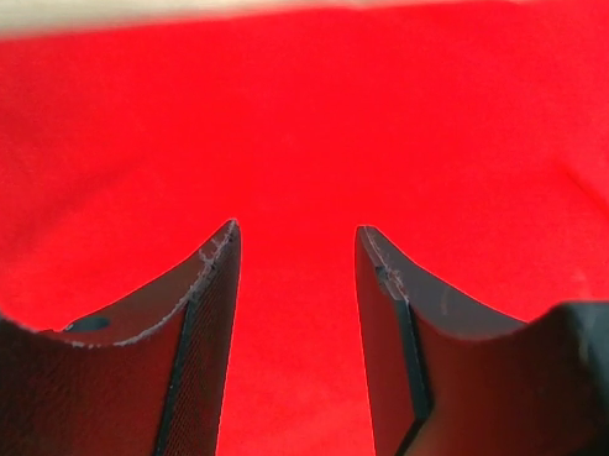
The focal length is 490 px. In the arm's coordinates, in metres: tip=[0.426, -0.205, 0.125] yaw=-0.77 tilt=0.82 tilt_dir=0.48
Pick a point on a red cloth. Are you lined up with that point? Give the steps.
Red cloth: pixel (516, 140)
Spot straight below the gripper: (235, 187)
Offset right in the picture ≈ 0.180 m
Offset up in the picture ≈ 0.023 m
Picture right, in the arm's axes = (cos(yaw), sin(yaw)) = (cos(-0.77), sin(-0.77)) = (0.718, -0.696)
Picture up, in the arm's axes = (-sin(yaw), cos(yaw)) = (0.696, 0.718)
Move = offset right × picture right + offset up × picture up = 0.180 × (0.718, -0.696) + 0.023 × (0.696, 0.718) = (0.145, -0.109) m
Goal = tip + move = (0.426, -0.205) + (0.145, -0.109) = (0.571, -0.314) m
Distance to move = √(0.145² + (-0.109)²) = 0.181 m
Lined up (within 0.02 m)? 0.181 ≥ 0.02, so no
